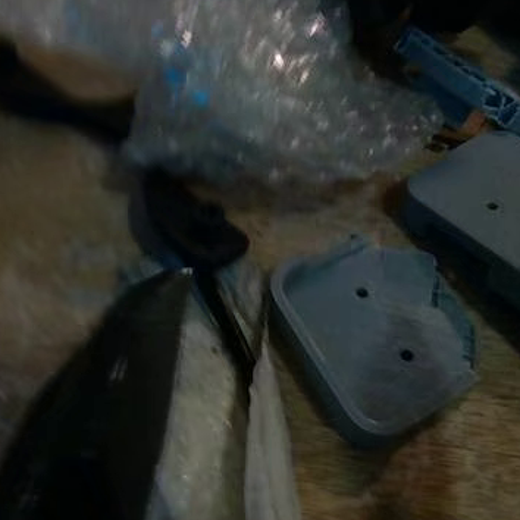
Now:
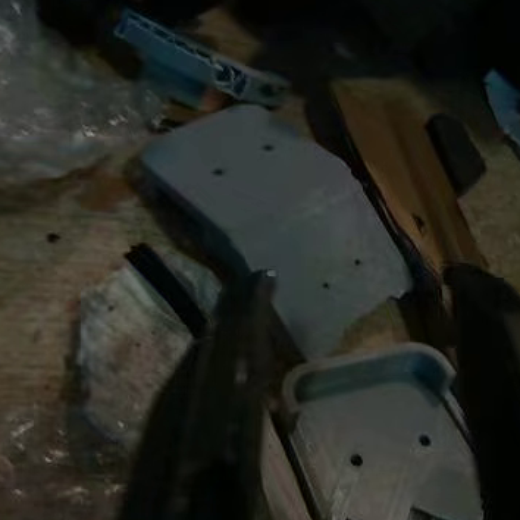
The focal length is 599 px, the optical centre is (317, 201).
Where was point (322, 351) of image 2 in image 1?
out of view
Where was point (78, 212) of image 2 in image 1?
[374, 216]
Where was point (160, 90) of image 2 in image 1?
[444, 102]
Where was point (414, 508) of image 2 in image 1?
out of view
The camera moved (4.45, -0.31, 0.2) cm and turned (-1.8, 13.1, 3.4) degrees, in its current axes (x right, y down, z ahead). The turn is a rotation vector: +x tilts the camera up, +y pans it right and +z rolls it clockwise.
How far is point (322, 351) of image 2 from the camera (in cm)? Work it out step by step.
Match in image 1: out of view, so can't triangulate
Estimated depth ≈ 14.8 cm
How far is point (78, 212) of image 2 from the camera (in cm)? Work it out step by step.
Match in image 1: (374, 216)
Lens distortion: small
With the camera's turn undone = (374, 216) rotated by (1.8, -13.1, -3.4) degrees = (237, 198)
Disparity in x = 237 - 78 = 159 px
Pixels from centre = 237 - 317 = -80 px
Depth = (focal length · move right - pixels from centre · move ahead) / disparity = (599 · 4.45 - (-80) · 0.2) / 159 = (2665.55 - (-16)) / 159 = 2681.55 / 159 = 16.9 cm
